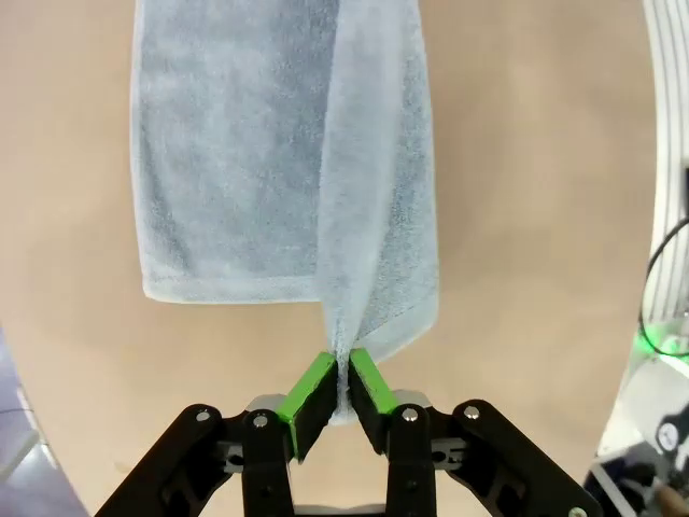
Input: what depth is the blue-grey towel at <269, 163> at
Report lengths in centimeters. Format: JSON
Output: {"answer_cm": 23.8}
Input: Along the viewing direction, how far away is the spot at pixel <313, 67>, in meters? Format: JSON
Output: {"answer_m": 0.221}
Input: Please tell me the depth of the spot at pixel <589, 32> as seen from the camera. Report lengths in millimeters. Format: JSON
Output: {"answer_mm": 210}
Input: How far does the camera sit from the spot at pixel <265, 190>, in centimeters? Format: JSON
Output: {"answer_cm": 24.3}
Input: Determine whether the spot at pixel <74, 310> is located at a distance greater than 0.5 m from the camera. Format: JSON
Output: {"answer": false}
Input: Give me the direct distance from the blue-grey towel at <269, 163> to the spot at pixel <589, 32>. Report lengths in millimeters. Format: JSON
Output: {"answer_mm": 254}
